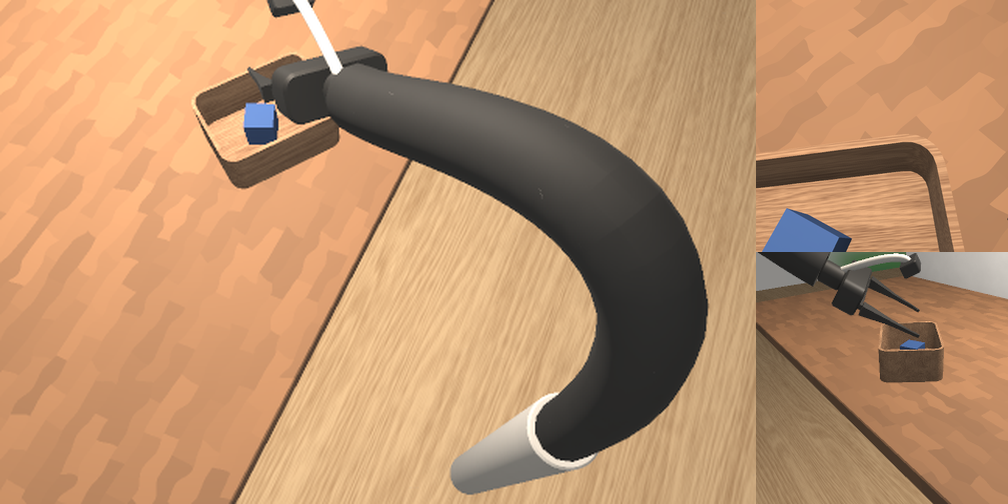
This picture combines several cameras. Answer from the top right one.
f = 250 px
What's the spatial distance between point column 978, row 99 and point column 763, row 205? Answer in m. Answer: approx. 0.216 m
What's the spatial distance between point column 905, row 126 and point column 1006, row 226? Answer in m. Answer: approx. 0.111 m
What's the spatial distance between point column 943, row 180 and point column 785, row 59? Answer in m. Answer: approx. 0.230 m
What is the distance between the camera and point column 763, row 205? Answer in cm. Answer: approx. 21.6 cm
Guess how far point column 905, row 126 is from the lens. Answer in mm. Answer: approx. 238 mm
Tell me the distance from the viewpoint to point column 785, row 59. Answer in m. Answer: approx. 0.287 m
